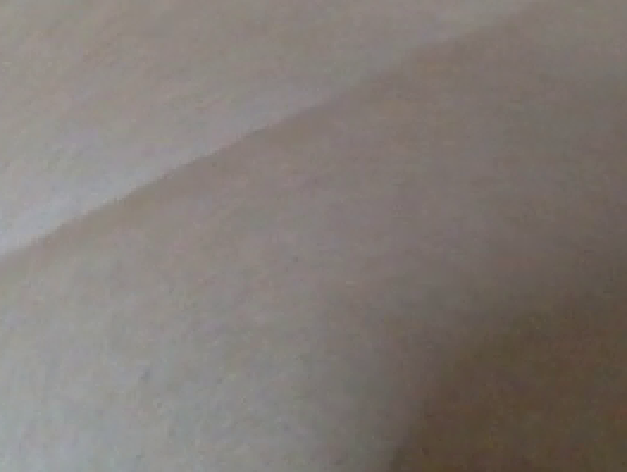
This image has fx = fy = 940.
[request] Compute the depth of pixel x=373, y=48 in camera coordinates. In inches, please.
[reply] 4.0 in
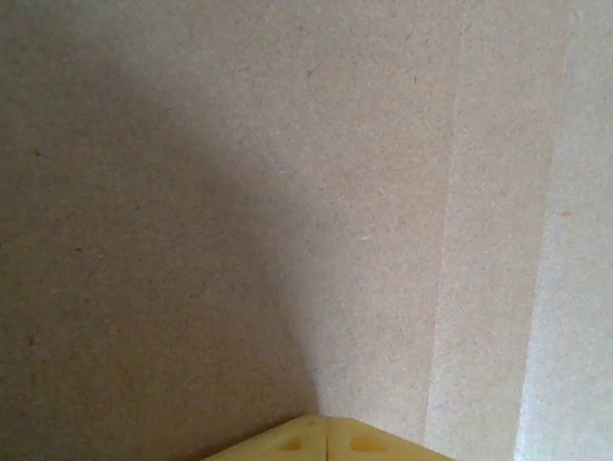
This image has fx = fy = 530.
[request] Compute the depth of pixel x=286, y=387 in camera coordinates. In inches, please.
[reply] 3.6 in
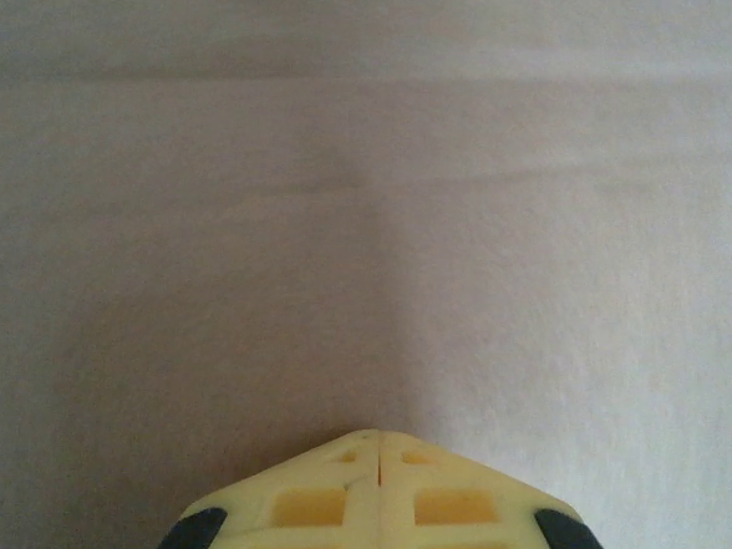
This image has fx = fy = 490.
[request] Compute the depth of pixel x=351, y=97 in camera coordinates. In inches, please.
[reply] 3.5 in
